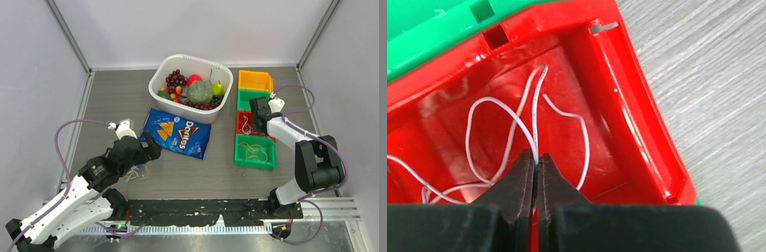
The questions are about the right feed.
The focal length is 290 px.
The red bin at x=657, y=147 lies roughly 62mm from the fingertips.
